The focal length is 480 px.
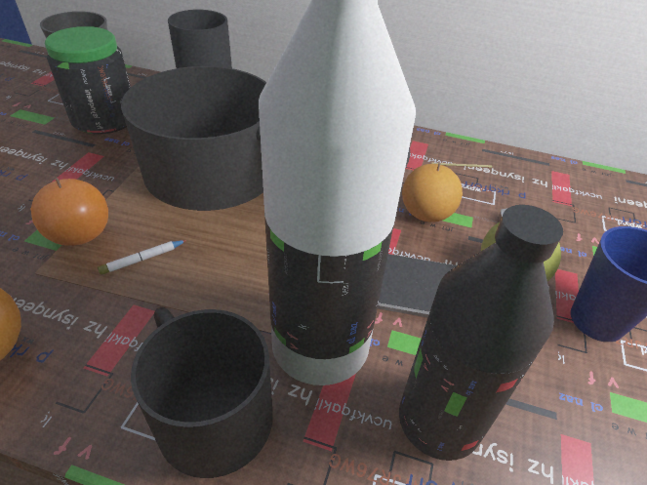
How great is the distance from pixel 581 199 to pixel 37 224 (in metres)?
0.622

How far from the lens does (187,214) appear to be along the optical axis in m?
0.547

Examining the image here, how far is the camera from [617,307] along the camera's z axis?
1.331 ft

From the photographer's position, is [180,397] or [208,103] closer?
[180,397]

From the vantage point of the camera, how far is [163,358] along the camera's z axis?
13.87 inches

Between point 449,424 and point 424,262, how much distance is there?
0.204 m

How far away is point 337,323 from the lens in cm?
34.0

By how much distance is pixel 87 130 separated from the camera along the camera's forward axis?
25.48 inches

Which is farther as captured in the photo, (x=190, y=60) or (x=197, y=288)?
(x=190, y=60)

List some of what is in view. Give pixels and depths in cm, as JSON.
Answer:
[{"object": "pot", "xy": [198, 114], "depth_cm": 64.3}, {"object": "mug", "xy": [204, 386], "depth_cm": 39.0}, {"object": "bottle", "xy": [481, 337], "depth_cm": 25.7}]

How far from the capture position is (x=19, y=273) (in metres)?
0.474

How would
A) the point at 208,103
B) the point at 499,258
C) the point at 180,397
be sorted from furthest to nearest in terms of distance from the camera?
the point at 208,103
the point at 180,397
the point at 499,258

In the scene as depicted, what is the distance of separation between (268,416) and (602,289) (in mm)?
302

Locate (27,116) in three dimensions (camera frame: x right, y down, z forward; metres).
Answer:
(-0.412, -0.175, 0.681)

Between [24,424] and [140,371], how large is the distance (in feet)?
0.412

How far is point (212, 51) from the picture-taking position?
666 millimetres

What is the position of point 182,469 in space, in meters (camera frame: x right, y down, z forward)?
(-0.100, 0.162, 0.339)

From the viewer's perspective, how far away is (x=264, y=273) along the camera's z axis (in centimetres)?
48.6
